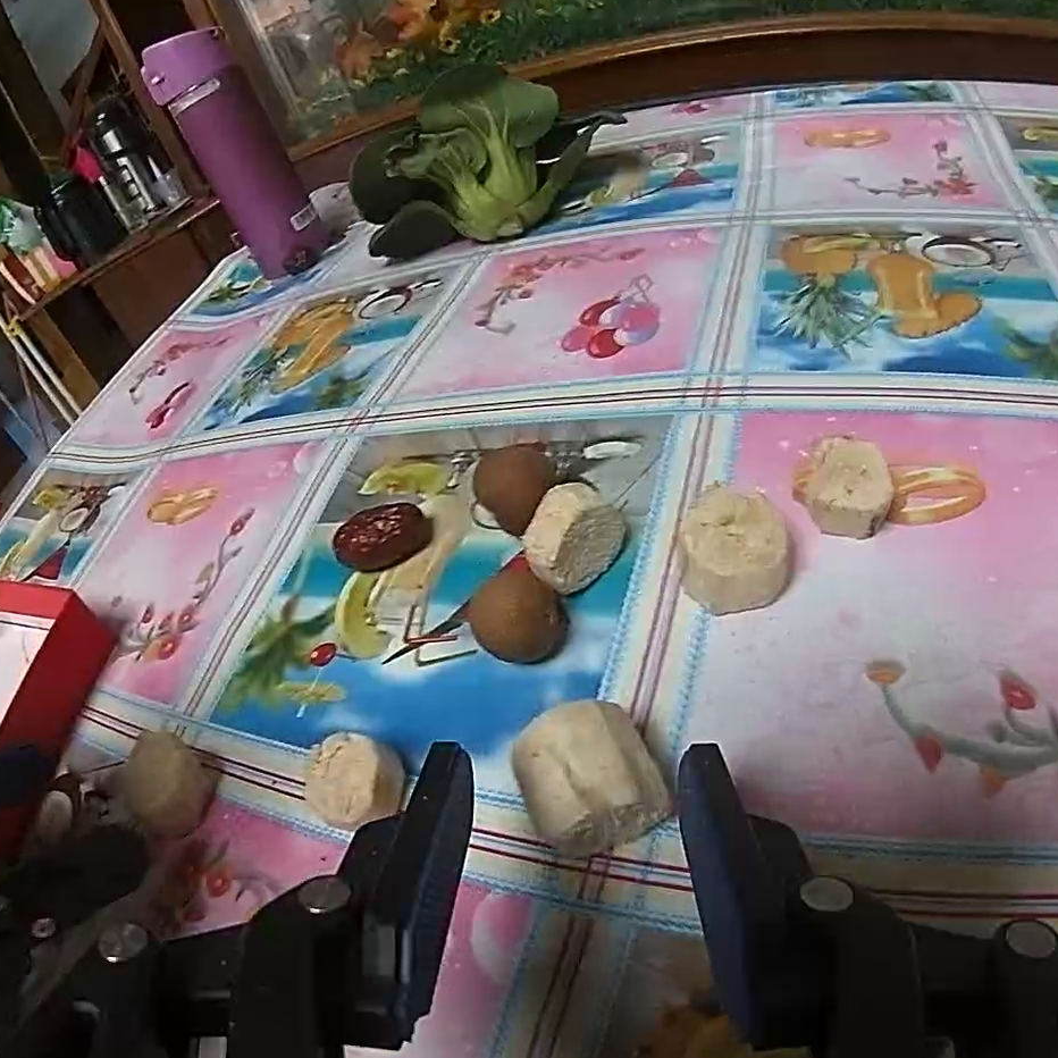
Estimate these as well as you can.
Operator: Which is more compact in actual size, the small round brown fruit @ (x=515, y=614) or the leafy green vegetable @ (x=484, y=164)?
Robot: small round brown fruit
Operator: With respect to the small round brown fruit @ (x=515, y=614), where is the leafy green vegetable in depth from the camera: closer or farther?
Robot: farther
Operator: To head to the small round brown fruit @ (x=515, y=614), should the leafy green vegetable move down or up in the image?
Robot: down
